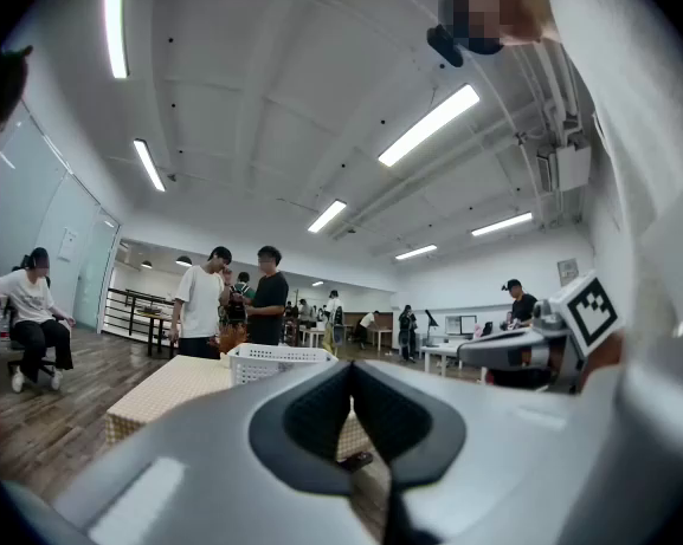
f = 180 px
Checking the surface at (333,157) against the surface at (314,215), the farther from the camera turns out to be the surface at (314,215).
The surface at (347,172) sits 2.92 m from the camera.
From where the picture was taken, the surface at (303,135) is about 2.32 m away.
In camera coordinates, the surface at (204,196) has a depth of 3.49 m.
Depth comparison of the surface at (358,156) and the surface at (421,302): the farther is the surface at (421,302).
